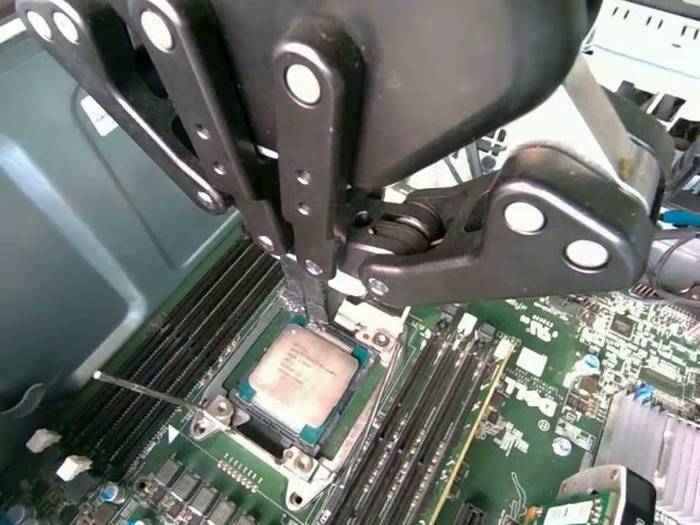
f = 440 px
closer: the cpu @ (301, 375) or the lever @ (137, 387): The lever.
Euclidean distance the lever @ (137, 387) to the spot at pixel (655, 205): 16.6 cm.
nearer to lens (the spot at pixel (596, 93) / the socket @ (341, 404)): The spot at pixel (596, 93).
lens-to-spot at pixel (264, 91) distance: 7.7 cm.
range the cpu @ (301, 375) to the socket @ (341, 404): 2.4 cm.
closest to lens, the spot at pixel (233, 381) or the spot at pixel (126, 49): The spot at pixel (126, 49).
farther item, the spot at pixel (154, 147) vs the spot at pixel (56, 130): The spot at pixel (56, 130).
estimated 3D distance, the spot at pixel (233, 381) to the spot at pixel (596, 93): 19.7 cm.
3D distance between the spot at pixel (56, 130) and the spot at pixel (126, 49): 8.0 cm.
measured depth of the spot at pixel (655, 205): 7.3 cm.
